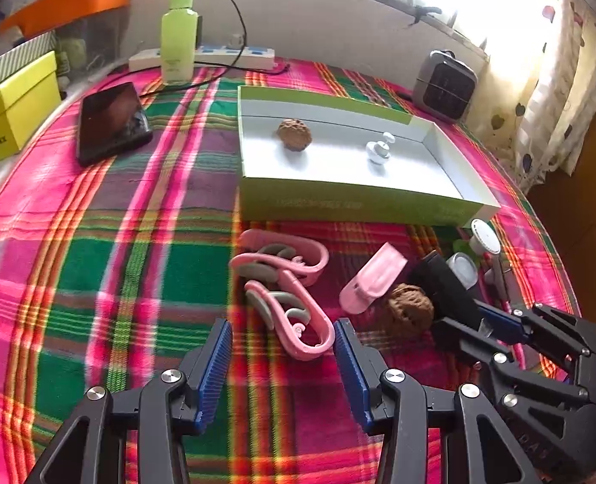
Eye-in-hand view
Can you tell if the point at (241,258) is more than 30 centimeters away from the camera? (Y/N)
N
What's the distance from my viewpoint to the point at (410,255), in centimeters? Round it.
18 centimeters or so.
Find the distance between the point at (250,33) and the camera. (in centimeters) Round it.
About 45 centimeters from the camera.
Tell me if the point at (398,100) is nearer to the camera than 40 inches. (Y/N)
Y
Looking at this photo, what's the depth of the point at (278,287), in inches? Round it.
Maybe 5 inches.
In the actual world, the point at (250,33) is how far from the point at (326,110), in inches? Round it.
Looks like 16 inches.
